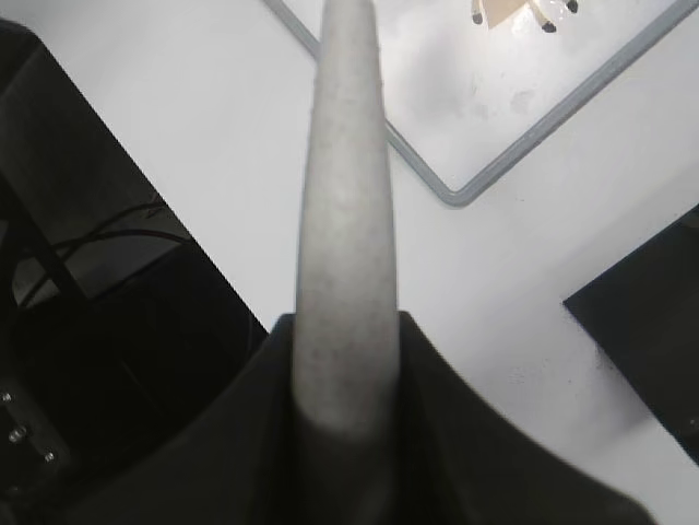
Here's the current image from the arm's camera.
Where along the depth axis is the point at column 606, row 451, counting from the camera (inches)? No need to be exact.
Around 12 in

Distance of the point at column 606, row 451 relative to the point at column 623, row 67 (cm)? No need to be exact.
Around 22 cm

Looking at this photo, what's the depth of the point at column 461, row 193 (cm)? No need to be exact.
Around 31 cm

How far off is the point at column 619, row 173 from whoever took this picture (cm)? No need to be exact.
Around 30 cm

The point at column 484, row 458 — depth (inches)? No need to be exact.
Around 3 in

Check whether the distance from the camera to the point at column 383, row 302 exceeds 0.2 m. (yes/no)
No

